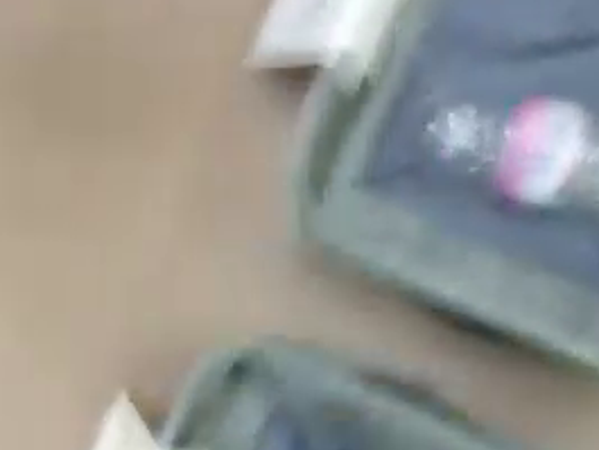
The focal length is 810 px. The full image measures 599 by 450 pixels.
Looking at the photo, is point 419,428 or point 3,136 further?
point 3,136

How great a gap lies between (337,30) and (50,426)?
274mm

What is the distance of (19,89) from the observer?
488mm

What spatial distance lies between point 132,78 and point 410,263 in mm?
205

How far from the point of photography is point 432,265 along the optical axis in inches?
16.27

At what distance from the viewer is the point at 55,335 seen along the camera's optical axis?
1.524 ft

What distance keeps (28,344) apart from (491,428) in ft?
0.901

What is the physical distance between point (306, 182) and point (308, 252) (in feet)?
0.205

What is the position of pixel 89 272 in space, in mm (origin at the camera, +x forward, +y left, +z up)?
(469, 123, -25)

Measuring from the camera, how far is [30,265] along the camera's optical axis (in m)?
0.472

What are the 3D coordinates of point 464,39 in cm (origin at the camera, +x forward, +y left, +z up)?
(46.8, -9.4, 11.1)

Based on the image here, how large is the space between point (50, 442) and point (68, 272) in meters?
0.100

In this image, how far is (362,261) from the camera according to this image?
0.407 meters

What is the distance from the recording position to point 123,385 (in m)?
0.458

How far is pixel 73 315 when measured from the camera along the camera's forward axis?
0.466 m

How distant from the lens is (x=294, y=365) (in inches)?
14.56

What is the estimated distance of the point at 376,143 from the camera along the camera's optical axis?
45.3 cm

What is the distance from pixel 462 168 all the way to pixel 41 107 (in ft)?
0.830

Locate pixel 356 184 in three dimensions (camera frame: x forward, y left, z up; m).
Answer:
(0.441, -0.030, 0.022)
